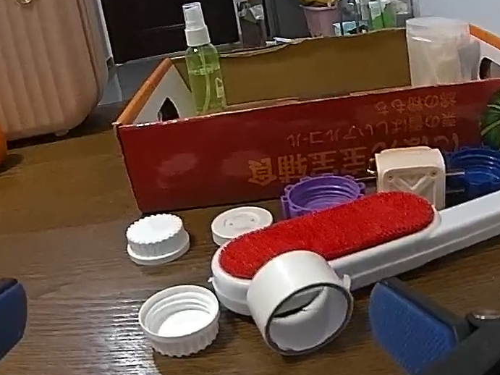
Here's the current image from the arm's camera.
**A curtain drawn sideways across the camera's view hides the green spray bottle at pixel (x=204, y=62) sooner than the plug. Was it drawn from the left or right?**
left

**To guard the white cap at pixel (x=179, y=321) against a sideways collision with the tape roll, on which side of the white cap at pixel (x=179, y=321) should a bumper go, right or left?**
right

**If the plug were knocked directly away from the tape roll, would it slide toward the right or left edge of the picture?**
right

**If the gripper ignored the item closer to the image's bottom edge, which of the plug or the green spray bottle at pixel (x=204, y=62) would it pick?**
the green spray bottle

